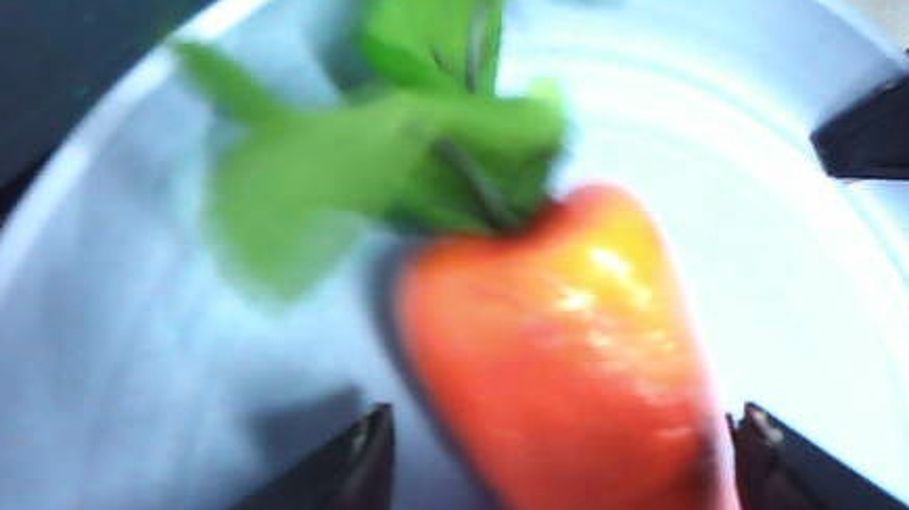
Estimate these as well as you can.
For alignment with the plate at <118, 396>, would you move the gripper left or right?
left
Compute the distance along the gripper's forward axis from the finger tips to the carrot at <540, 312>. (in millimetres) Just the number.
22
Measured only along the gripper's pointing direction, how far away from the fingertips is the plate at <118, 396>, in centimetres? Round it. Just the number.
2
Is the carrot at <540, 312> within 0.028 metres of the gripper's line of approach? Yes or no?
yes
